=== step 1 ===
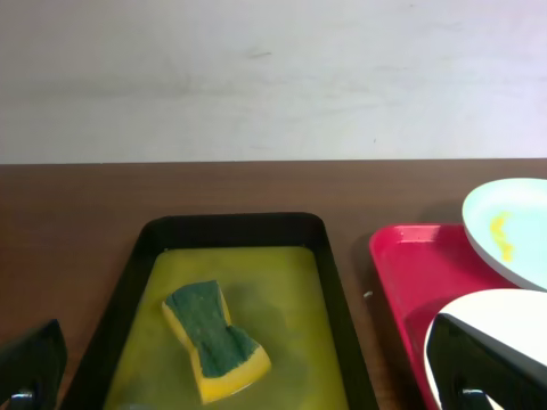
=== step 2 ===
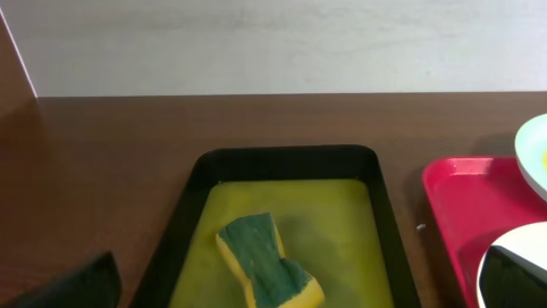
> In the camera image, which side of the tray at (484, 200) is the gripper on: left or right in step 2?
Left
